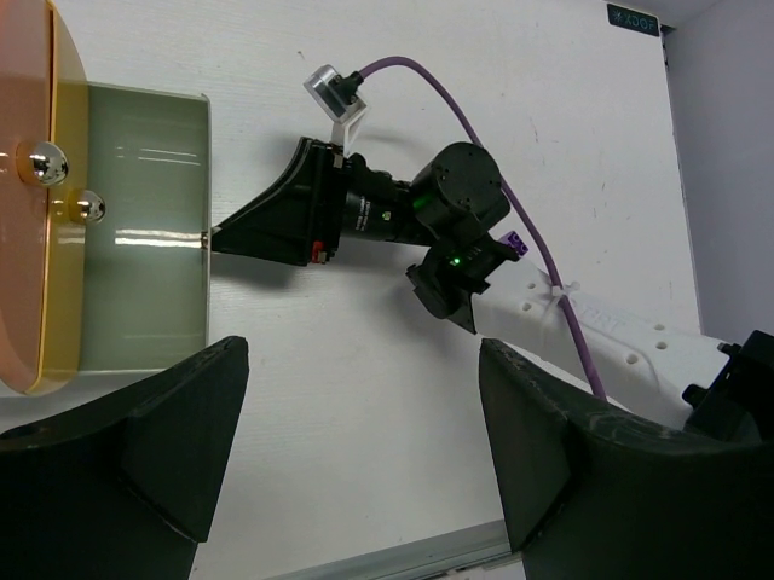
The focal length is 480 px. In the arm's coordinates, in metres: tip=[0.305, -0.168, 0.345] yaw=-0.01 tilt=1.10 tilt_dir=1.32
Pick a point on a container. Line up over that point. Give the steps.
Container: at (139, 231)
Spot straight below the gripper: (228, 364)
Error right in the image ≈ -0.085 m
Error up in the image ≈ 0.119 m
Image right, in the arm's axes = (cos(yaw), sin(yaw)) = (cos(-0.01), sin(-0.01)) = (1.000, -0.010)
Image up, in the arm's axes = (-sin(yaw), cos(yaw)) = (0.010, 1.000)
Move = error right × image right + error up × image up = -0.085 × (1.000, -0.010) + 0.119 × (0.010, 1.000) = (-0.084, 0.120) m
Goal = tip + move = (0.305, -0.168) + (-0.084, 0.120) = (0.221, -0.048) m
Distance to move = √((-0.084)² + 0.120²) = 0.146 m
Lined up before the move (within 0.02 m)? 0.146 ≥ 0.02, so no
